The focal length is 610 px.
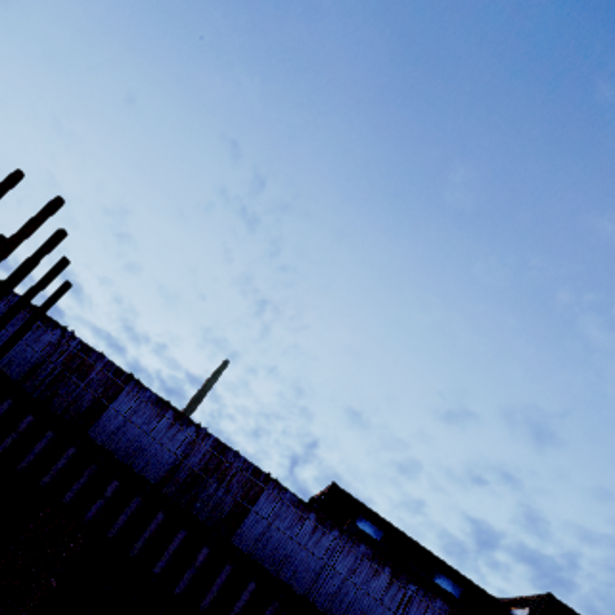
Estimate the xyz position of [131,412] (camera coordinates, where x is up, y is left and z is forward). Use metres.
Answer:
(-2.46, 4.08, 13.51)

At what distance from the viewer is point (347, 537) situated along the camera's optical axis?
13.6 m

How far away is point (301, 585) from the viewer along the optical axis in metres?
12.8

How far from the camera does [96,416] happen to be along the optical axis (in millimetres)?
13229

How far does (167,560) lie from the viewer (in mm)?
9945

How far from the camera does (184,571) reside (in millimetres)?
9958

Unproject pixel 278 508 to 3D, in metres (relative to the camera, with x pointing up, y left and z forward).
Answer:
(-4.57, 0.67, 13.47)

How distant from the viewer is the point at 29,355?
13.5 m

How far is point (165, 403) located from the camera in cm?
1390

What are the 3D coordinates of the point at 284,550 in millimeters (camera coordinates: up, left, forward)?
(-5378, 521, 13044)

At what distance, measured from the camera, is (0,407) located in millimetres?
10329

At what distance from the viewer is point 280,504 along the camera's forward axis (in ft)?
44.4
